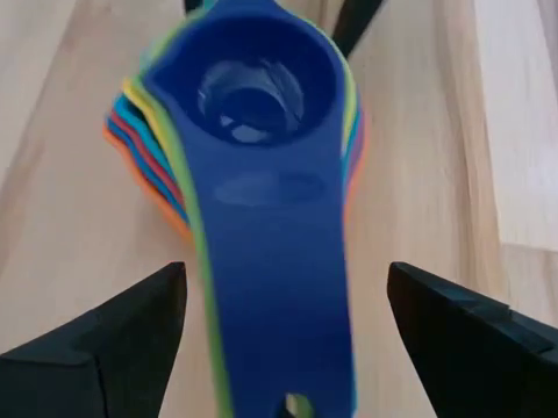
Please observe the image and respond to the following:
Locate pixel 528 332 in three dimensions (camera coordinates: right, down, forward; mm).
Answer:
(44, 22, 68)

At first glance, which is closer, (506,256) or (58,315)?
(58,315)

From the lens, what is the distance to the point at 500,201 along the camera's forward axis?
0.20 metres

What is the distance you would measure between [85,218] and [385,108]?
0.527 feet

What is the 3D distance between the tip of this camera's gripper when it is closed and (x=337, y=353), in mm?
24

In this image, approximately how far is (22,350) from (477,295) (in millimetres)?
89

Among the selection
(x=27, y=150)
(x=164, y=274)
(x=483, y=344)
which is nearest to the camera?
(x=483, y=344)

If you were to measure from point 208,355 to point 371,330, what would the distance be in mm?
70

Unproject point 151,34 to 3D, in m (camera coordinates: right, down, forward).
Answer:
(-0.070, -0.096, 0.204)

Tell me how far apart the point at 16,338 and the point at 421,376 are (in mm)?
147

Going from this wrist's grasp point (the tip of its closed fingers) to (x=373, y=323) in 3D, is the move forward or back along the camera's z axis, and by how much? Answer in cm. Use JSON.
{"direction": "forward", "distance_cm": 5.5}

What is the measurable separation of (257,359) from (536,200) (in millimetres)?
177

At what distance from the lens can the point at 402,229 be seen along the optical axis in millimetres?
183

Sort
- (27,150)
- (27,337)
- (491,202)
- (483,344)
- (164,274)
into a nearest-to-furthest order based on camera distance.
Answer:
(483,344) → (164,274) → (27,337) → (27,150) → (491,202)

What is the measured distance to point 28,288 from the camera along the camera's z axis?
0.15 meters

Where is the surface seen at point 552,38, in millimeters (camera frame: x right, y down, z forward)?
(170, -106, 243)

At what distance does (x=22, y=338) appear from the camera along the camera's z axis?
0.14 m

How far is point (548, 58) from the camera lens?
237 millimetres

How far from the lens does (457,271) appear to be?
0.18 m

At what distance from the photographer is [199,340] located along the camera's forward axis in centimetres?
15.2

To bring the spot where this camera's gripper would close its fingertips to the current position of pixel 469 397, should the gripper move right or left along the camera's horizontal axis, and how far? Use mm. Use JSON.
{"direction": "right", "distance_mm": 33}

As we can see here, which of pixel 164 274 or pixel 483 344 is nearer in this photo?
pixel 483 344

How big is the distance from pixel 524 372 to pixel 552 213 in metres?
0.17

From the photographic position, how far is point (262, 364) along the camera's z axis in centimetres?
9.6

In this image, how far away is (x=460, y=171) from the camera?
0.653ft

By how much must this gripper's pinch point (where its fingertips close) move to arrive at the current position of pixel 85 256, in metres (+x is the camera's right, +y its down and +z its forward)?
(-0.088, 0.001, 0.048)
